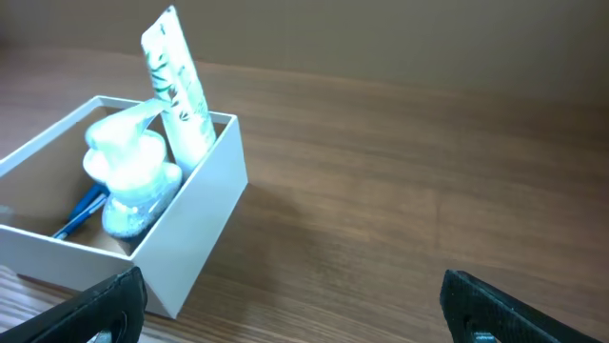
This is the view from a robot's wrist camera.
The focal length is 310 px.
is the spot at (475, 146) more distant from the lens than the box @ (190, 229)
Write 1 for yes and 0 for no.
1
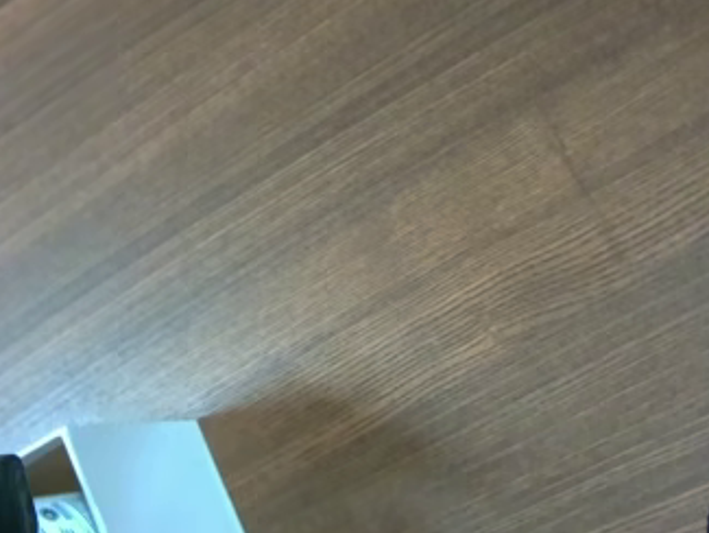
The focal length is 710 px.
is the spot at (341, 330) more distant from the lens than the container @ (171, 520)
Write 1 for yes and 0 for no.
1
